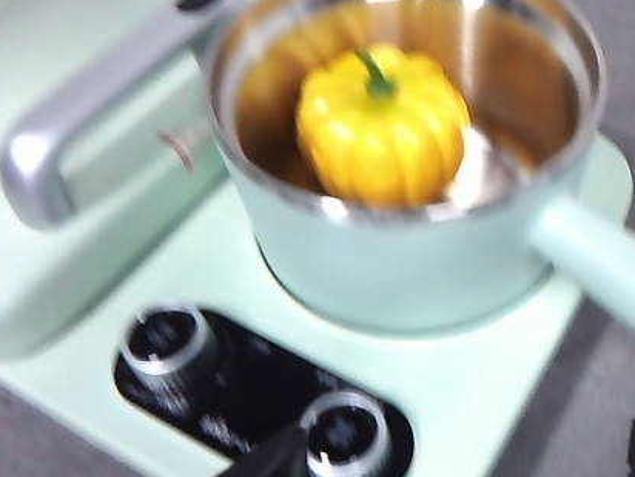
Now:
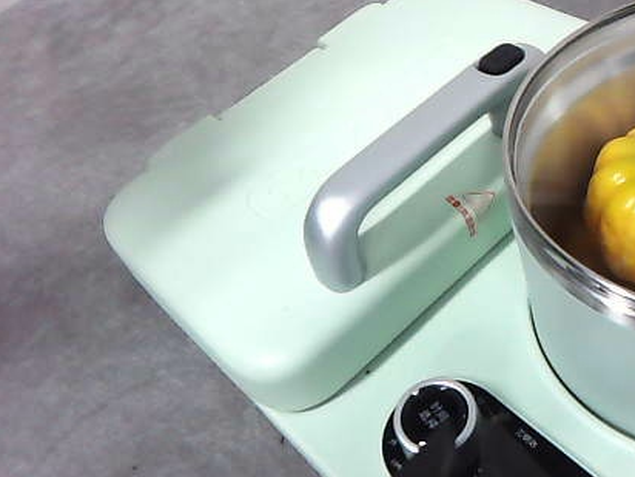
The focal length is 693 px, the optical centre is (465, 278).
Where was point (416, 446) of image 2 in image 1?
[147, 364]
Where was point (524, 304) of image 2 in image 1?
[249, 231]
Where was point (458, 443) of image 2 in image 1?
[191, 358]
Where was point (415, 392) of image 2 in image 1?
[143, 321]
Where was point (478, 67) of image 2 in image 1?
[173, 3]
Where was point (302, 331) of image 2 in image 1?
[10, 272]
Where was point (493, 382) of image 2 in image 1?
[222, 301]
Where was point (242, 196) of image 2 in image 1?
out of view
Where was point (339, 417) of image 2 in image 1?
[65, 356]
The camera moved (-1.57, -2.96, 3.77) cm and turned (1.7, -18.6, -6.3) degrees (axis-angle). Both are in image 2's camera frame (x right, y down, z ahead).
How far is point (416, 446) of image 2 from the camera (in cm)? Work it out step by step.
Same point in image 1: (147, 364)
Lens distortion: small
Corrected for the turn = (147, 364) rotated by (-1.7, 18.6, 6.3) degrees = (383, 356)
Disparity in y = 356 - 446 = -90 px
Pixels from centre = 356 - 278 = 78 px
Depth = (focal length * move down - pixels from centre * move ahead) / disparity = (693 * (-2.96) - 78 * 3.77) / (-90) = (-2051.28 - 294.06) / (-90) = -2345.34 / (-90) = 26.1 cm
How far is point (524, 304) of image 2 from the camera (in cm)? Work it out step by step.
Same point in image 1: (249, 231)
Lens distortion: small
Corrected for the turn = (249, 231) rotated by (-1.7, 18.6, 6.3) degrees = (485, 243)
Disparity in y = 243 - 304 = -61 px
Pixels from centre = 243 - 278 = -35 px
Depth = (focal length * move down - pixels from centre * move ahead) / disparity = (693 * (-2.96) - (-35) * 3.77) / (-61) = (-2051.28 - (-131.95)) / (-61) = -1919.33 / (-61) = 31.5 cm
